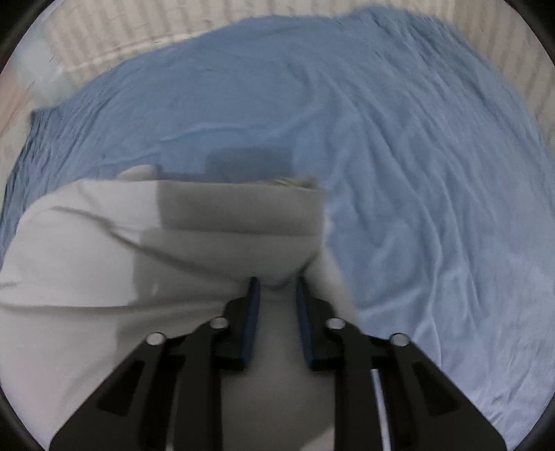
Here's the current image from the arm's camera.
Please report the distance between the lens and the rumpled blue sheet located at x=416, y=173. In cm, please. No need to be exact. Say it as you would aloud. (Use "None" if it's out of view.) twenty centimetres
